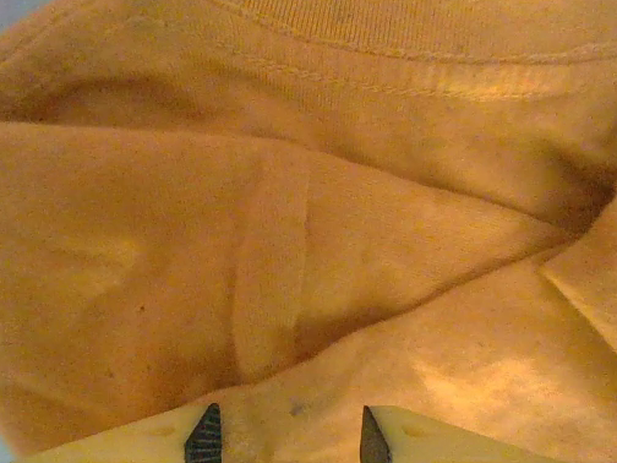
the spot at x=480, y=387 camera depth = 109 millimeters
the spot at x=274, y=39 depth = 94 millimeters
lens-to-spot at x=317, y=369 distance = 103 millimeters
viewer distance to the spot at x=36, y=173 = 87 millimeters
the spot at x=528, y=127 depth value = 109 millimeters
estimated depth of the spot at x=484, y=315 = 109 millimeters
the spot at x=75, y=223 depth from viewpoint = 90 millimeters
